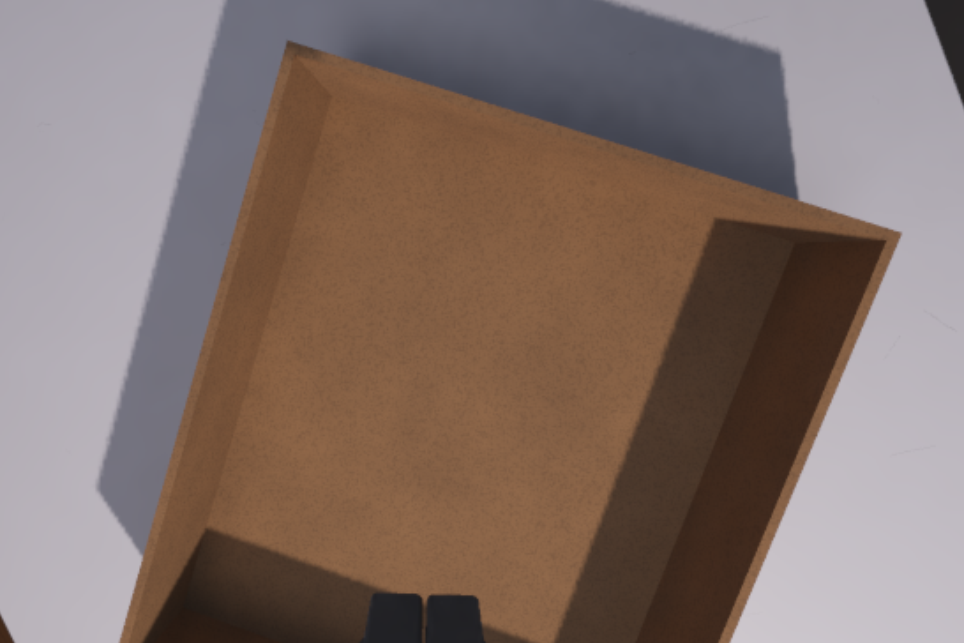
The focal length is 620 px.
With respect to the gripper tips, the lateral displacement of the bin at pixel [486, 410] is 2.8 cm right.
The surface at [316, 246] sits 20.2 cm from the gripper's fingertips.
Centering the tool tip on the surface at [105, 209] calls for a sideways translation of 16.0 cm left.
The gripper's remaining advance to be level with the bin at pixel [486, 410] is 17.4 cm.
